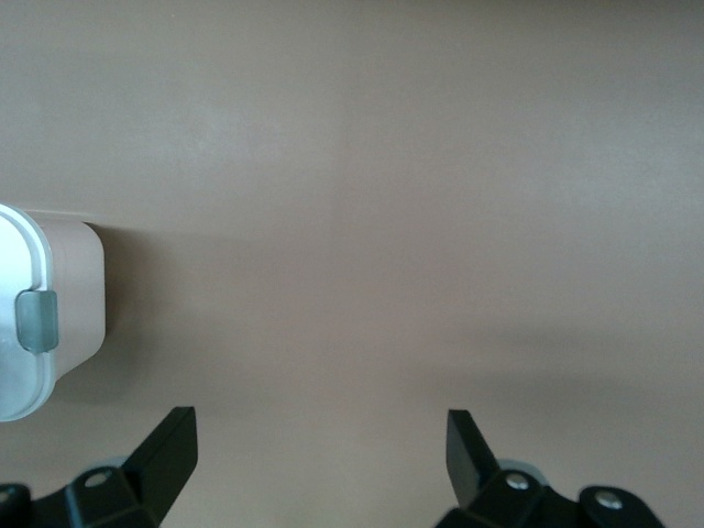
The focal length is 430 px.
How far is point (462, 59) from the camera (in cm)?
52.5
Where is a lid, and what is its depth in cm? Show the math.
Position in the image: (28, 299)
Edge pixels: (29, 217), (29, 413)
Span in the image = 413 - 217 = 196 px
Physical span ≈ 21.1 cm
Distance = focal length · physical span / span in the image = 430 · 21.1 / 196 = 46.3 cm
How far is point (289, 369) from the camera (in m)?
0.59
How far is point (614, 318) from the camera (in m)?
0.56
